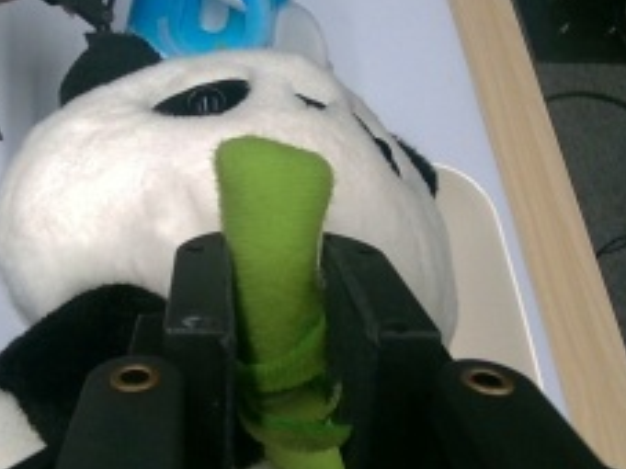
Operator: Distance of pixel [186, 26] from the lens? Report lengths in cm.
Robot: ~42.2 cm.
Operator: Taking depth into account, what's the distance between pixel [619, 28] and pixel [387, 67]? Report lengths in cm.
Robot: ~141.3 cm.
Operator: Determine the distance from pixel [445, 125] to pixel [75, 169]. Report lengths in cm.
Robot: ~45.4 cm.
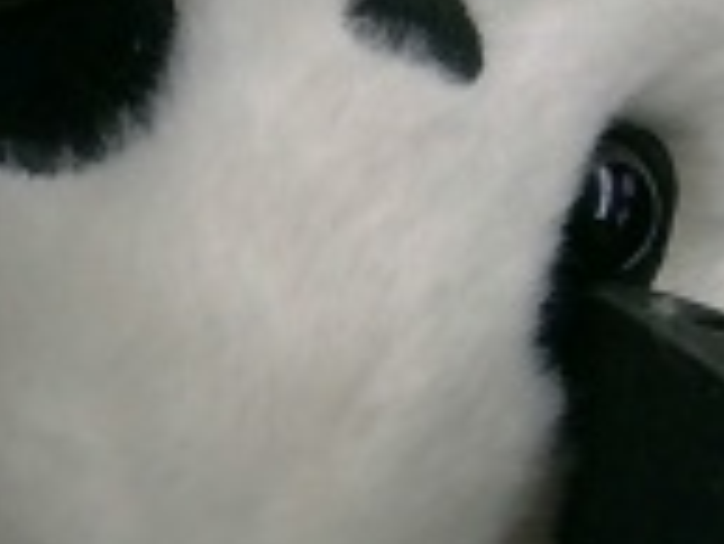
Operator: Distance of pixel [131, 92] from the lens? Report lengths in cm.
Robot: ~8.1 cm.
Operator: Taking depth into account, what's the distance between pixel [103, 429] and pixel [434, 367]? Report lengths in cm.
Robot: ~2.8 cm.
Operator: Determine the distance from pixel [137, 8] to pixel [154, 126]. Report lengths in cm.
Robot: ~0.8 cm.
